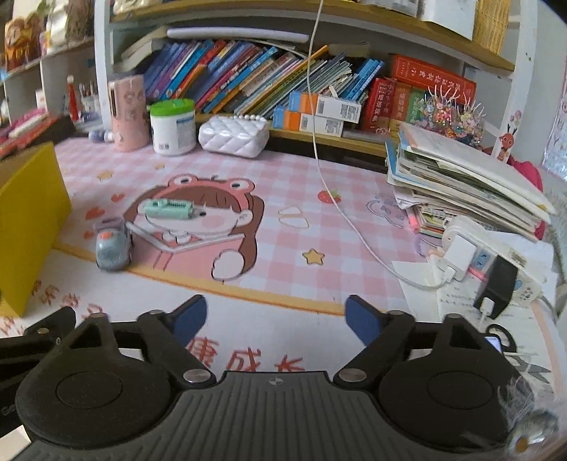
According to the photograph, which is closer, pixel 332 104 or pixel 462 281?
pixel 462 281

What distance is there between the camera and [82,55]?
0.670m

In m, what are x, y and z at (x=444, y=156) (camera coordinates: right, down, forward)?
(0.229, -0.106, 0.290)

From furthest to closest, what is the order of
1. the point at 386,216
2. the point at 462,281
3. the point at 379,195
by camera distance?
the point at 379,195 > the point at 386,216 > the point at 462,281

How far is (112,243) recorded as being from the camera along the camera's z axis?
246 mm

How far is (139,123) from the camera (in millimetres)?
491

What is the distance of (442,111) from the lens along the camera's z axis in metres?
0.427

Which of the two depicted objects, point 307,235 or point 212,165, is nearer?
point 307,235

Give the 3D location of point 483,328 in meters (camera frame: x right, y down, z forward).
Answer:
(0.232, 0.102, 0.210)

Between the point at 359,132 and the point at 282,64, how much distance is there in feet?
0.760

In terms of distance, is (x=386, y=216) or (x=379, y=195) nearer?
(x=386, y=216)

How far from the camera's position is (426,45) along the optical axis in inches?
16.40

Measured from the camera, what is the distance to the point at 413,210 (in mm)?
385

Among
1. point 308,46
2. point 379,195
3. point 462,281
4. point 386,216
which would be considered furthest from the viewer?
point 308,46

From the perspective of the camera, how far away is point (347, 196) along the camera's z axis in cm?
42.1

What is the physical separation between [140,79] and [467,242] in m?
0.656

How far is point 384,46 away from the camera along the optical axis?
0.493 meters

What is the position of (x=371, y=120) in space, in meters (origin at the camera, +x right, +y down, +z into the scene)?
(0.221, -0.259, 0.529)

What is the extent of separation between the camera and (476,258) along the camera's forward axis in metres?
0.275

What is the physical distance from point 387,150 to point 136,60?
61.8 centimetres

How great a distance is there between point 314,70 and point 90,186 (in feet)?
1.684

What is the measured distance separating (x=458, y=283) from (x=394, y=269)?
0.092m

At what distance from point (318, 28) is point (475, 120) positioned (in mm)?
417
